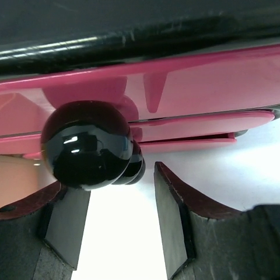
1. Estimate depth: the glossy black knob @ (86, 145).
Depth: 7.0 cm.
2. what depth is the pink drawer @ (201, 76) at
It's about 6.5 cm away.
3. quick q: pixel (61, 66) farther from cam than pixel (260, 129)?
nope
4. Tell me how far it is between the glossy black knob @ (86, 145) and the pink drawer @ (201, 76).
They're about 3.9 cm apart.
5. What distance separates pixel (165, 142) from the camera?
Somewhere near 17.1 cm.
